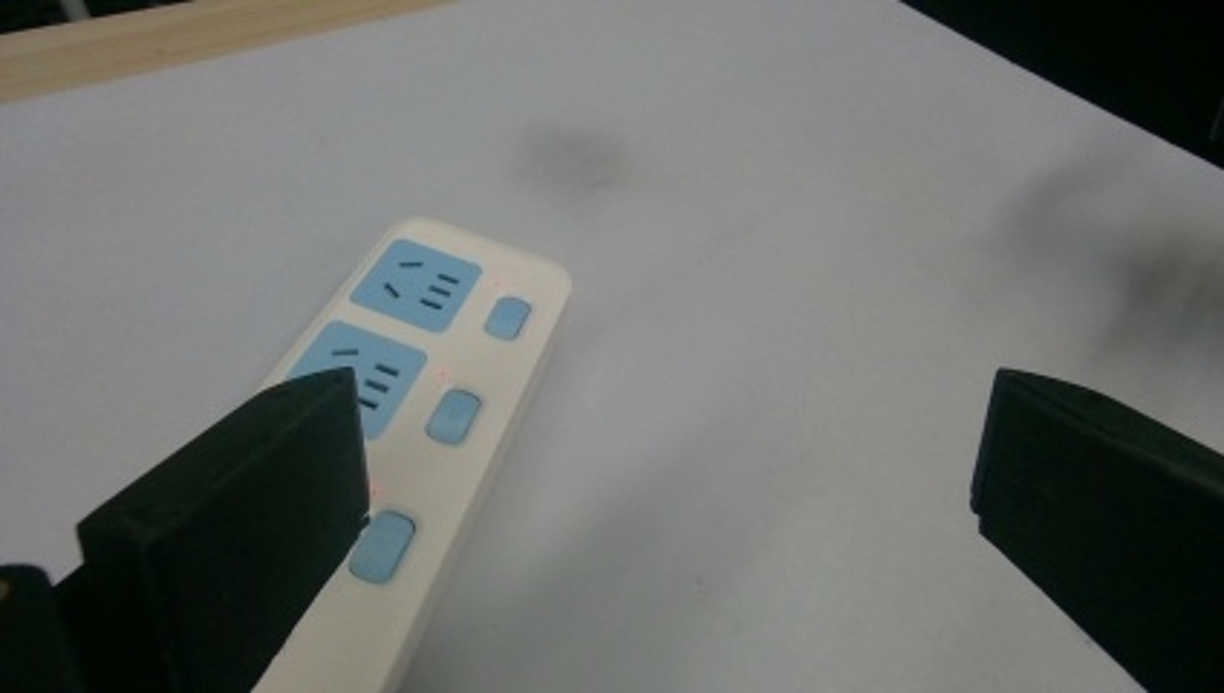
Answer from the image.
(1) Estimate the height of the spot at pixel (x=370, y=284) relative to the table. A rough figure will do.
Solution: Approx. 32 mm.
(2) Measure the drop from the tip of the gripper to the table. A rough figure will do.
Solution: Approx. 108 mm.
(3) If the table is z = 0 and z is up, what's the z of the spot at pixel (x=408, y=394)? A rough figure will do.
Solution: Approx. 31 mm.
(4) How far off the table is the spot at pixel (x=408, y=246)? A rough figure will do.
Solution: Approx. 31 mm.
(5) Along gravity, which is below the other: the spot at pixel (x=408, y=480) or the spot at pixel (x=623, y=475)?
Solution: The spot at pixel (x=623, y=475).
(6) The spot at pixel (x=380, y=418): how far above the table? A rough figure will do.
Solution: Approx. 32 mm.
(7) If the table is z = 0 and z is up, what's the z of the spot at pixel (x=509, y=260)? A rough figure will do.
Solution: Approx. 30 mm.
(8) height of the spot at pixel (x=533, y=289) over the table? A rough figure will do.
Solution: Approx. 30 mm.
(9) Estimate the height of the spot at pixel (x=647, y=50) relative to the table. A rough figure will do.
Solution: Approx. 0 mm.
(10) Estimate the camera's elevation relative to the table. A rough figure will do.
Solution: Approx. 201 mm.
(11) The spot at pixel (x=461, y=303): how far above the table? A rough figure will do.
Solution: Approx. 31 mm.
